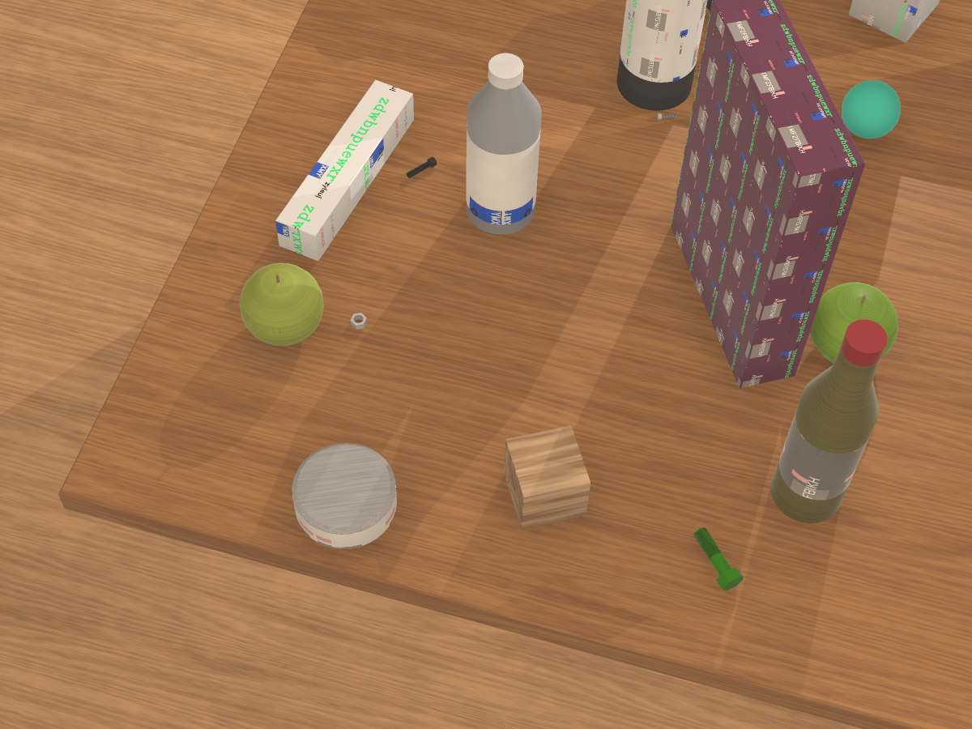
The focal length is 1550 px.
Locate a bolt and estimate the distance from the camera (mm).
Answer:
(423,167), 1499 mm

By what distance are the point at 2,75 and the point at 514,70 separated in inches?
60.98

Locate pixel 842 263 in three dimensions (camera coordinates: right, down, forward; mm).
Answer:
(333, -94, 1451)

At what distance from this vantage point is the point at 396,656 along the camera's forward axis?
2.04 m

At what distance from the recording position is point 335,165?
145.6 cm

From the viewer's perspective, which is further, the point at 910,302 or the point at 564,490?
the point at 910,302

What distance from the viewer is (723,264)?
1343mm

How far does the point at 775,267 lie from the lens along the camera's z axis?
1226mm

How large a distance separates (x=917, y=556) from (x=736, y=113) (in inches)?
15.50

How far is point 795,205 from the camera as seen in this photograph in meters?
1.16

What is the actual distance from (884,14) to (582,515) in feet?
2.17

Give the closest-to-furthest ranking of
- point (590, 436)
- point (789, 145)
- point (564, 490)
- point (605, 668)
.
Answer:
point (789, 145)
point (564, 490)
point (590, 436)
point (605, 668)

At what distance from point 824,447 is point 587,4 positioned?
2.101ft

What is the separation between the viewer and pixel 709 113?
1.30m

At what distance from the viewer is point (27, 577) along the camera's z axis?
2.09m

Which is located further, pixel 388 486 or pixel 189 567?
pixel 189 567

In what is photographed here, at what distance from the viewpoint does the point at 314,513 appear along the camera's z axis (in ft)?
4.12

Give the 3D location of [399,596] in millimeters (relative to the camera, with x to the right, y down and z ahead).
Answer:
(-71, 190, 1276)
